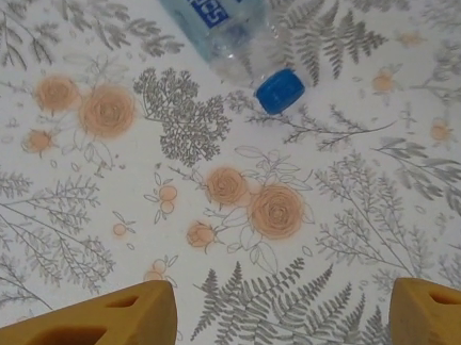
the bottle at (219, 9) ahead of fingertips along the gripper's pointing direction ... 0.22 m
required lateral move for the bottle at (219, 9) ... left
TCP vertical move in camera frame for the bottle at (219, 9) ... up
